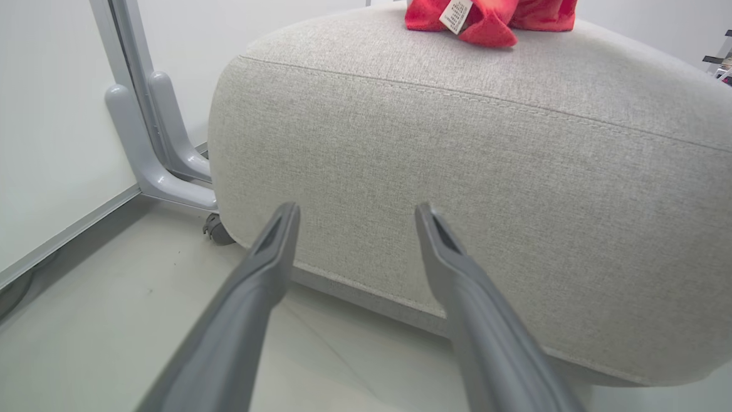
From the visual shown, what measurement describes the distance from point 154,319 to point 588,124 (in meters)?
0.540

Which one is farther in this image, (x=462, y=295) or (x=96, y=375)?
(x=96, y=375)

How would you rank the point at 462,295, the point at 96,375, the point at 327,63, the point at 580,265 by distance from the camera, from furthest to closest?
the point at 96,375, the point at 327,63, the point at 580,265, the point at 462,295

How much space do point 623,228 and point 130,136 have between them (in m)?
0.636

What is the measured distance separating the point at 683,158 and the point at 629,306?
11.8cm

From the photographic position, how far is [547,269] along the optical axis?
24.4 centimetres

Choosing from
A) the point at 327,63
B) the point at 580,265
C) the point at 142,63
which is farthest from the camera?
the point at 142,63

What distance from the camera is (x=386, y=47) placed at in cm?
26.1

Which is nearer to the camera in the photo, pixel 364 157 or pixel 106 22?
pixel 364 157

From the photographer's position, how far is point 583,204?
21.3 cm

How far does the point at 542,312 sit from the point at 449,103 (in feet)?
0.646

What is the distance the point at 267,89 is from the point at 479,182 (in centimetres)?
20.0

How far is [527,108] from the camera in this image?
0.705 feet

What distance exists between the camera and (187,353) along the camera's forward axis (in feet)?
0.198

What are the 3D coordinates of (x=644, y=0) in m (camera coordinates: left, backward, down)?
(-0.918, -0.914, -0.673)

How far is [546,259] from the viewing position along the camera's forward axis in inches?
9.42

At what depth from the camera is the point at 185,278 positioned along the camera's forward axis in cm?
47.7

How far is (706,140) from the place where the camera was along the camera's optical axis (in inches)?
7.51

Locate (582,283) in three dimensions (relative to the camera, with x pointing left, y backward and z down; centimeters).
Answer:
(-17.1, -23.9, 6.1)

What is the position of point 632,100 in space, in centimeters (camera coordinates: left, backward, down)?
(-19.2, -20.9, -7.6)

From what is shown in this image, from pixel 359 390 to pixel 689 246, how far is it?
34.9 centimetres

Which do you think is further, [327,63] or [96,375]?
[96,375]

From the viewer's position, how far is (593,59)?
245 millimetres
